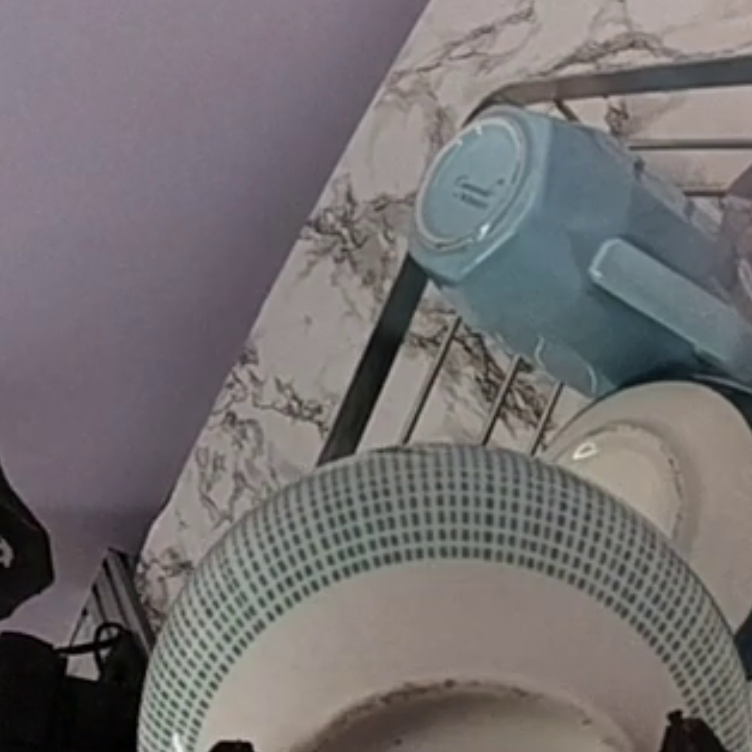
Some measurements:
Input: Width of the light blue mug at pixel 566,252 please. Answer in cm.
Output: To fit around the light blue mug at pixel 566,252, the fingers should spread 7.5 cm.
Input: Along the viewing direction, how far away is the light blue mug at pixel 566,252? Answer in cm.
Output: Seen from the camera, the light blue mug at pixel 566,252 lies at a depth of 23.3 cm.
